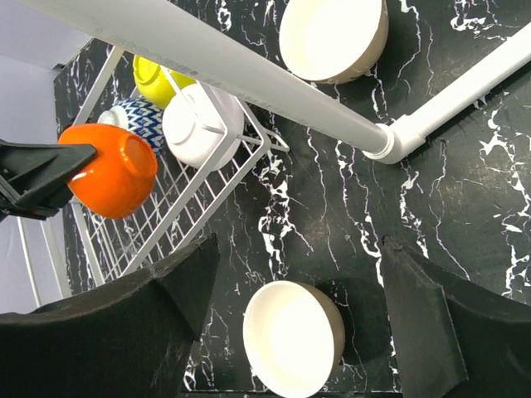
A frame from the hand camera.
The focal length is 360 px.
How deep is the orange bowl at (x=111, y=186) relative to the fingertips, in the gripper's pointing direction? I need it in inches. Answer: 7.0 in
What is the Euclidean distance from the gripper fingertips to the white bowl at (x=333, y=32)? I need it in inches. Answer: 11.0 in
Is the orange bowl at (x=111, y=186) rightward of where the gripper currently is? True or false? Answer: false
